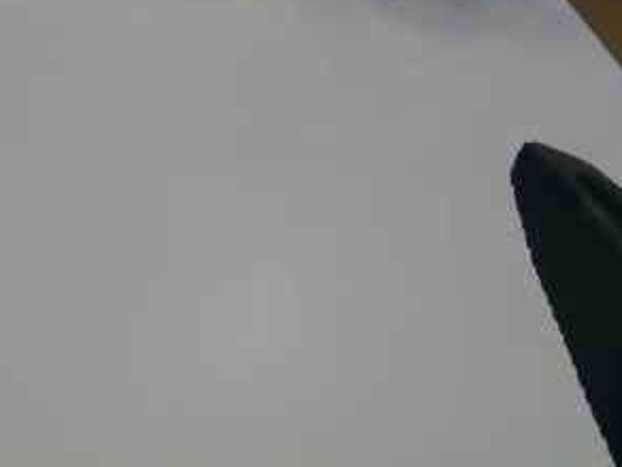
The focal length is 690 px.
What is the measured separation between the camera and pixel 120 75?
377mm

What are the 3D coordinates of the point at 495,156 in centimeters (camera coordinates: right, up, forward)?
(9.7, 4.2, 39.0)

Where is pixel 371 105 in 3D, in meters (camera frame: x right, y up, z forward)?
(0.033, 0.073, 0.403)

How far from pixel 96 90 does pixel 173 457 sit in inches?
8.42

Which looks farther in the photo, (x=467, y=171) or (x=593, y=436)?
(x=467, y=171)

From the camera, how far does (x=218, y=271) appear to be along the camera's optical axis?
11.53 inches

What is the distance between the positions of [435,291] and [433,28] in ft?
0.775

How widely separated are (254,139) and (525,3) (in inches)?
11.01

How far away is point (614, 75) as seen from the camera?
1.567 feet

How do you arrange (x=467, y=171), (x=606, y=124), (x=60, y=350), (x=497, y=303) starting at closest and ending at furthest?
(x=60, y=350)
(x=497, y=303)
(x=467, y=171)
(x=606, y=124)

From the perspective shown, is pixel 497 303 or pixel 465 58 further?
pixel 465 58

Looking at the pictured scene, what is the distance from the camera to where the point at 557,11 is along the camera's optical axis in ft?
1.746

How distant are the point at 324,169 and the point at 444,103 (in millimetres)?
105

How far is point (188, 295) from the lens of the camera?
11.03 inches

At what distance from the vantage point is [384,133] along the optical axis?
0.385 m

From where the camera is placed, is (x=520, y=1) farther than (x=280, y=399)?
Yes

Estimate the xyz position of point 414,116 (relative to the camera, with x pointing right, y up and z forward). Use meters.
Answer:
(0.056, 0.067, 0.402)

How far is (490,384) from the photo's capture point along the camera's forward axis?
0.284m

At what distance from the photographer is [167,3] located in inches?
17.43

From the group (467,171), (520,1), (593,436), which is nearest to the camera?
(593,436)

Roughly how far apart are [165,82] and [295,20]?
0.388 ft

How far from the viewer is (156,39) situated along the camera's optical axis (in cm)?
40.9

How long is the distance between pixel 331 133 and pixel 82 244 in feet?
0.498
